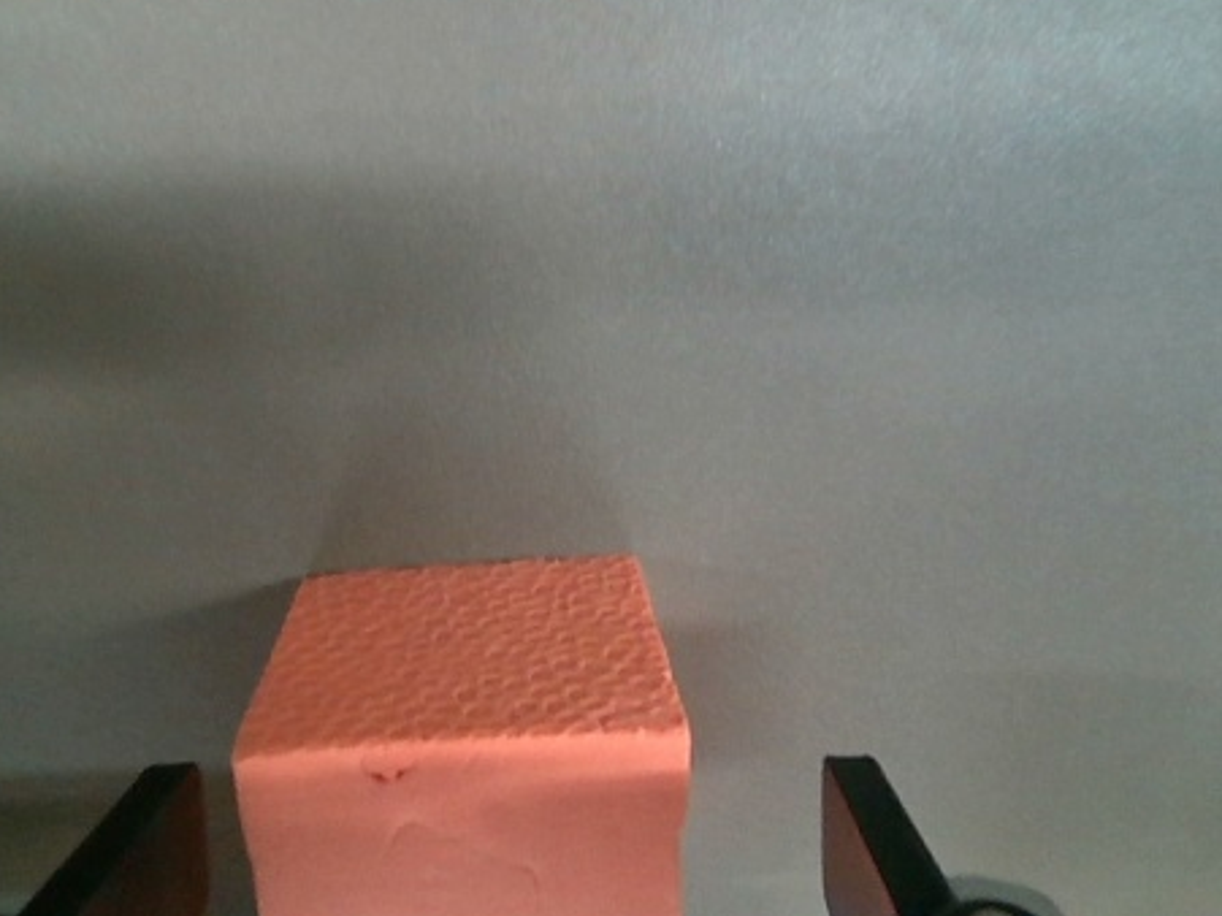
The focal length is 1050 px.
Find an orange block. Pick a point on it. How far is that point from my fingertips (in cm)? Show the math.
Where the fingertips would meet: pixel (514, 778), depth ~ 16.4 cm
Orange block: pixel (464, 746), depth ~ 13.1 cm
Forward = object depth - fingertip depth = 13.1 - 16.4 = -3.3 cm
Right of the fingertips ~ -0.4 cm
Down from the fingertips ~ -1.6 cm
Straight-line distance = sqrt(forward**2 + right**2 + down**2) = sqrt((-3.3)**2 + (-0.4)**2 + (-1.6)**2) = 3.7 cm
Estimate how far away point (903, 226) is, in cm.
18.1
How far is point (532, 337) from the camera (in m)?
0.181
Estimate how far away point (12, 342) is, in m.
0.175
